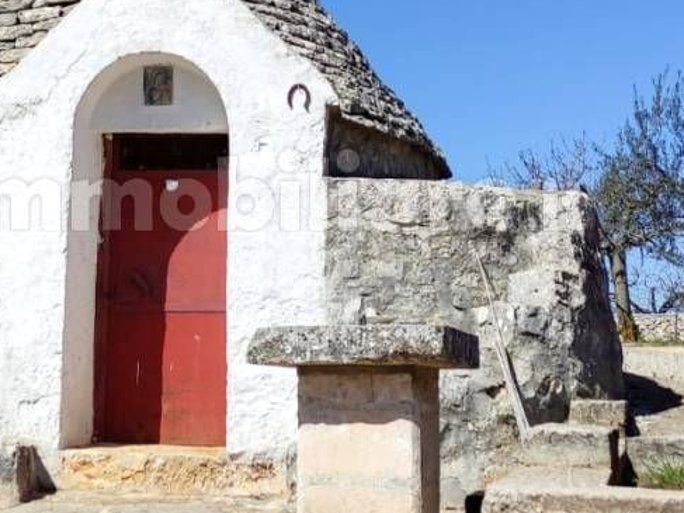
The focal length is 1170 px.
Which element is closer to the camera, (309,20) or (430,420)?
(430,420)

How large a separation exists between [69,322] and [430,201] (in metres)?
2.73

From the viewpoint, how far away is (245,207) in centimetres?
828

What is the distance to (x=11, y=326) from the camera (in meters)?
8.36

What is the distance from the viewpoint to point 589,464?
6.25 meters

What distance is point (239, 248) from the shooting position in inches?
326

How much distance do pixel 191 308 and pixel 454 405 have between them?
2181 millimetres

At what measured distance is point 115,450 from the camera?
8.29 m

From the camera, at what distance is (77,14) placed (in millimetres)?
8634

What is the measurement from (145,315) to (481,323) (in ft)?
8.39

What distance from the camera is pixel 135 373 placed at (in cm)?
889

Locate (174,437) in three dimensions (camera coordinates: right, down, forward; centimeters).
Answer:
(-125, 135, 881)

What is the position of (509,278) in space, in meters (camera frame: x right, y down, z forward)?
(1.15, 0.15, 8.30)

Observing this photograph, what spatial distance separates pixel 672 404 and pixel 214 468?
5143 millimetres

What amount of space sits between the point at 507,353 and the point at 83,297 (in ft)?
10.2

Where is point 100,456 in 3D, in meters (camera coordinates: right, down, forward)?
(-1.68, 1.39, 8.16)

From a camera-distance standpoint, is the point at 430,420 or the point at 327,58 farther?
the point at 327,58

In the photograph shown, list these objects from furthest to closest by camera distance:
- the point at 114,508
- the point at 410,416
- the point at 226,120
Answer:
1. the point at 226,120
2. the point at 114,508
3. the point at 410,416

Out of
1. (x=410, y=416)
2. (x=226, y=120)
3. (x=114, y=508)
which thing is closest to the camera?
(x=410, y=416)

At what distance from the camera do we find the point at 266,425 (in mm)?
8074

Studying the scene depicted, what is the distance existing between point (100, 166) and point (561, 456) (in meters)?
4.33

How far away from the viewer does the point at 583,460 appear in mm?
6278
